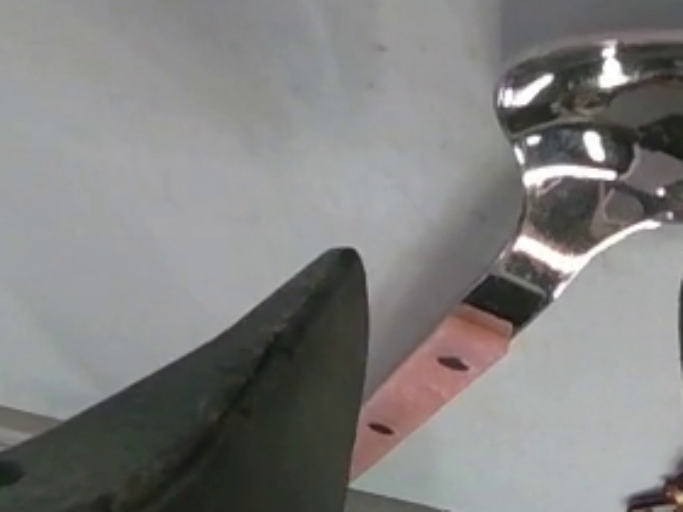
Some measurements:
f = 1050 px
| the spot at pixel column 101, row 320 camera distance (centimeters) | 25.1 |
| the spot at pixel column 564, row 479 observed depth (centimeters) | 24.2 |
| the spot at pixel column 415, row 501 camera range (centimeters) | 28.8 |
